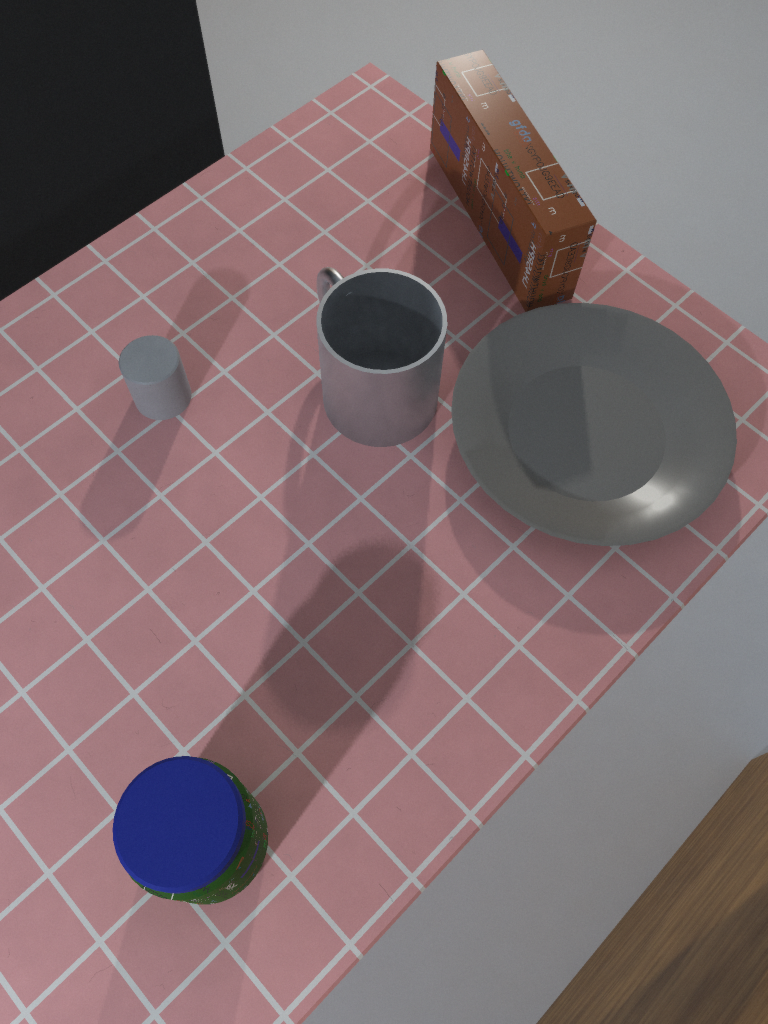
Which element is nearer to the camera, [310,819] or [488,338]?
[310,819]

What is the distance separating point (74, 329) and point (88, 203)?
1.548ft

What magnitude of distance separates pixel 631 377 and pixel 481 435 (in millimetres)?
129

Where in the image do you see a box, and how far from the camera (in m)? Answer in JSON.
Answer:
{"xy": [509, 181], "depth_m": 0.629}

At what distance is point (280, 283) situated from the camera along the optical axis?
0.689m

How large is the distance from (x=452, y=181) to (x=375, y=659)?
0.415 m

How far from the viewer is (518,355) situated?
64.7 cm

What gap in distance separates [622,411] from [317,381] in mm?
225

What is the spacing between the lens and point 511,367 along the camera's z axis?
25.37 inches

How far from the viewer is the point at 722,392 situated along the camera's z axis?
2.036ft

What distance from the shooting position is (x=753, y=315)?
1.505 metres

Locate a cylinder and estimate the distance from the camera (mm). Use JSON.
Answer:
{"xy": [155, 377], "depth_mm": 592}

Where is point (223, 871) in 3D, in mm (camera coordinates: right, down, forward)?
(-77, 173, 419)

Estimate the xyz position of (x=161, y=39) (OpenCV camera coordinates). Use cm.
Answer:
(-24.9, -52.9, 97.7)

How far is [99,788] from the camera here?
0.521 meters

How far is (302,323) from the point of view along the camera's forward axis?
0.672 metres

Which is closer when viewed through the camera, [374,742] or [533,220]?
[374,742]

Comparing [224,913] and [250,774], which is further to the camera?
[250,774]

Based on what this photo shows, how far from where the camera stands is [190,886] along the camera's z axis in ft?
1.339
